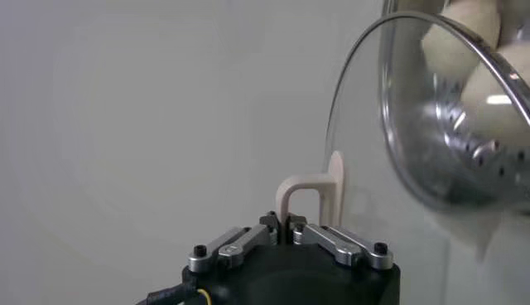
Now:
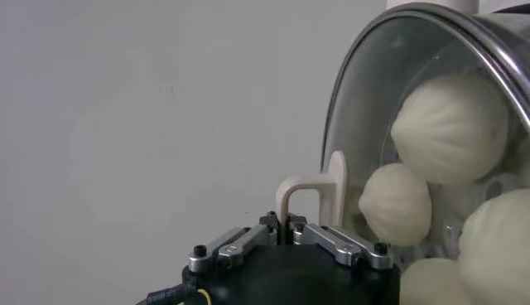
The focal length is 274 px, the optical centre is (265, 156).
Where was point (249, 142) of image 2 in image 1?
[303, 45]
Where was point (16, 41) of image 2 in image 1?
out of view
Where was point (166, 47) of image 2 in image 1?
out of view
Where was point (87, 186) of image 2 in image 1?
[156, 93]
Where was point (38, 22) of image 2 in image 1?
out of view
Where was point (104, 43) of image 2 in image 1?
out of view
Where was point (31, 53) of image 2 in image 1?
out of view
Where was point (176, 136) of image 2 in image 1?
[235, 42]
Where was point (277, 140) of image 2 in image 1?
[330, 41]
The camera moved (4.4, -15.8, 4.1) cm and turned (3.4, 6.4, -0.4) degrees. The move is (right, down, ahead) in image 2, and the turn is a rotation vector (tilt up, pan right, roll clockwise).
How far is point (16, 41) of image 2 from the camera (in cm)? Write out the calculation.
Match in image 1: out of view, so can't triangulate
Estimated depth ~ 48.5 cm
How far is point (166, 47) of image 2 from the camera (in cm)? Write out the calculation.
Match in image 1: out of view, so can't triangulate
Estimated depth ~ 48.5 cm
